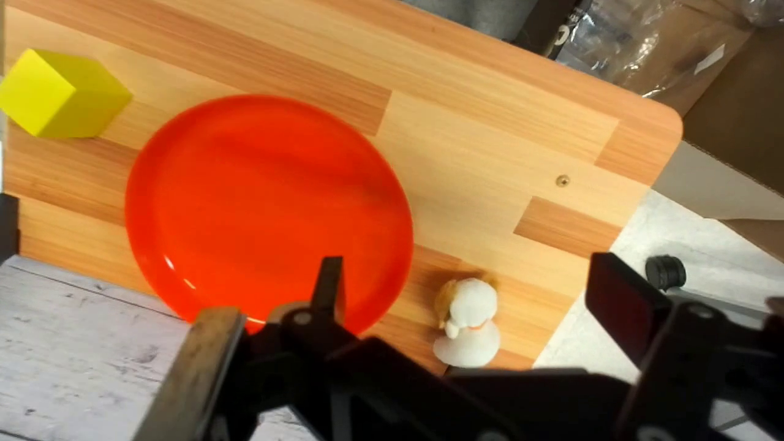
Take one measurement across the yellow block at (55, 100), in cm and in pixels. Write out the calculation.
Real size: about 5.4 cm
Opposite edges: (27, 132), (92, 59)
Size in the image = sqrt((92 - 27)^2 + (132 - 59)^2) = 98 px
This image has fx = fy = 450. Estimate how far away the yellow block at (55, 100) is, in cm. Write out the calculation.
Distance = focal length * real size / size in the image = 450 * 5.4 / 98 = 24.8 cm
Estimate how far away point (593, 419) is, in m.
0.083
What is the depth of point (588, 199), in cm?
29.7
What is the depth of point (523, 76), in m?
0.265
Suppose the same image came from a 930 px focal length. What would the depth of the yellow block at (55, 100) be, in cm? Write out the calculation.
Distance = focal length * real size / size in the image = 930 * 5.4 / 98 = 51.2 cm
